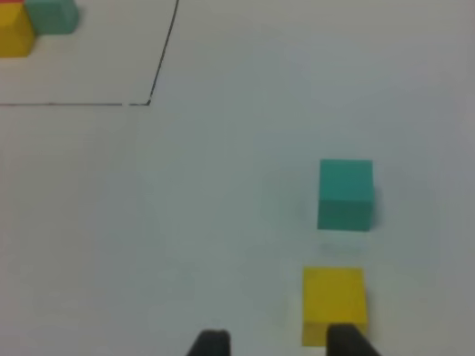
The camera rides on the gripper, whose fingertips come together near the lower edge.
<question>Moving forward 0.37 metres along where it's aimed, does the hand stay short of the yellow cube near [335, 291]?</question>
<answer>No</answer>
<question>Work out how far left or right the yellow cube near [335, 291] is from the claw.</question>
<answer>I'd say 5.7 centimetres right.</answer>
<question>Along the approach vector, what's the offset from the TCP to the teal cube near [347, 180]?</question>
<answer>The teal cube near [347, 180] is 29.2 centimetres ahead.</answer>
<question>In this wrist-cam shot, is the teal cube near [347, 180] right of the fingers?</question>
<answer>Yes</answer>
